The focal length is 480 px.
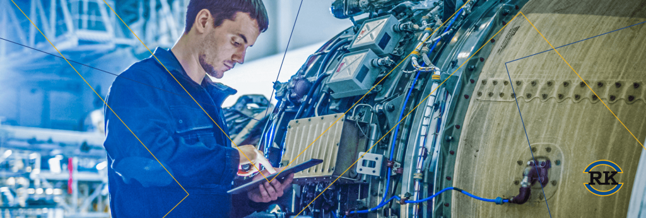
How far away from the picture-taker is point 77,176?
2486 millimetres

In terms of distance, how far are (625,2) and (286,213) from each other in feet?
8.40

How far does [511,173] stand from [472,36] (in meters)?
1.00

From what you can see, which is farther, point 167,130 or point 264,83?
point 264,83

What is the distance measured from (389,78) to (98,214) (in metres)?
2.15

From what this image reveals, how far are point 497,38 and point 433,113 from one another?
2.09 ft

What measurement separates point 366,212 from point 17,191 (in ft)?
6.66

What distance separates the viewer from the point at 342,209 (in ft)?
11.2

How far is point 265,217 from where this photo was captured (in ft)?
11.3

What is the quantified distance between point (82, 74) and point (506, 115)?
2.39m

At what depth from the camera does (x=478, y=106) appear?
296 centimetres

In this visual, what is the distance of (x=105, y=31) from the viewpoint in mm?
2676

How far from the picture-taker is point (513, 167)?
9.04ft

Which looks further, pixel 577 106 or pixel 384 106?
pixel 384 106

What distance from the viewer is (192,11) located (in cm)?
286

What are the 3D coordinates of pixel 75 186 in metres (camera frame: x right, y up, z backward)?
(-1.28, -0.40, -2.49)

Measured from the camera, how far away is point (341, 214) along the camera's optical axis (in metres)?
3.40

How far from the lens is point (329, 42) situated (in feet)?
13.9

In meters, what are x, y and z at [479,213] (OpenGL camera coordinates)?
(0.92, -0.62, -2.82)

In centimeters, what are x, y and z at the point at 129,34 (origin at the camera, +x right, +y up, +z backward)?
(-108, 42, -270)

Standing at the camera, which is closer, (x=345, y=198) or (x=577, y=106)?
(x=577, y=106)
